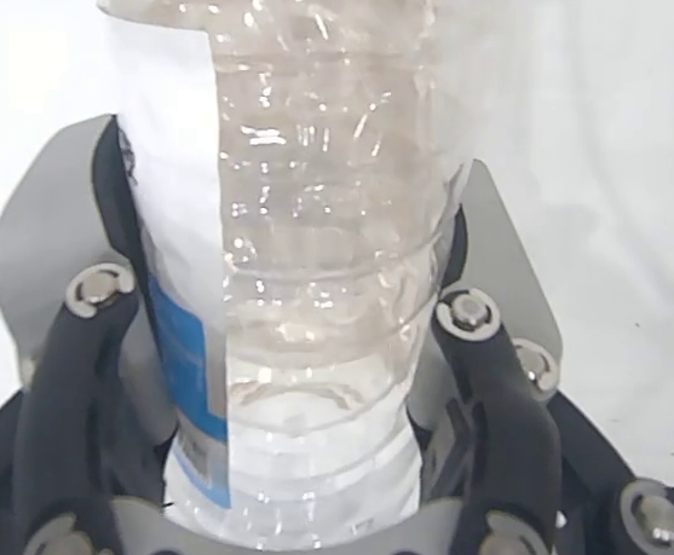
Of pixel <374, 325> and pixel <519, 137>, the one farther from the camera is pixel <519, 137>.
The camera is separated from pixel <367, 389> by 10.0 centimetres.
The estimated distance from pixel <289, 163> to the blue-and-white label seen at <173, 364> is 4.0 centimetres.
The depth of the blue-and-white label seen at <173, 364> is 9.5 centimetres.
Taking depth into account, pixel <374, 325> and pixel <30, 507> are 5.2 centimetres apart.
